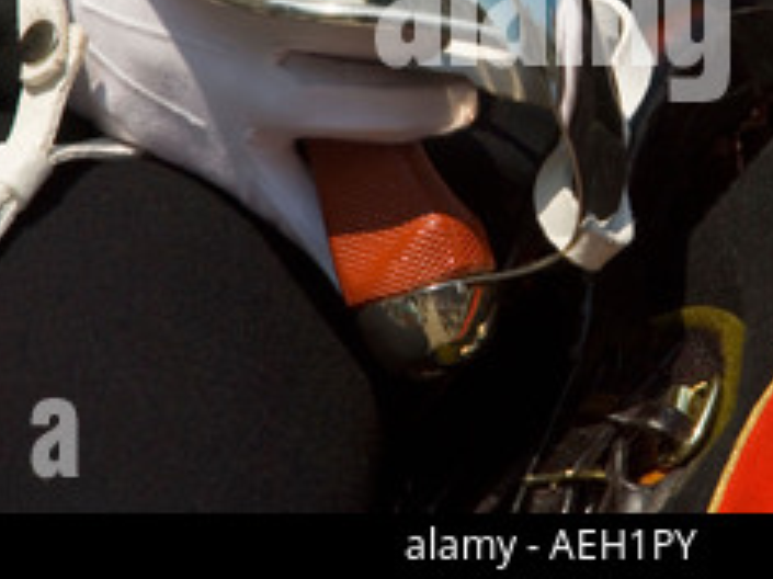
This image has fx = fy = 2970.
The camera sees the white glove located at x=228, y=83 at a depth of 112.7 cm.
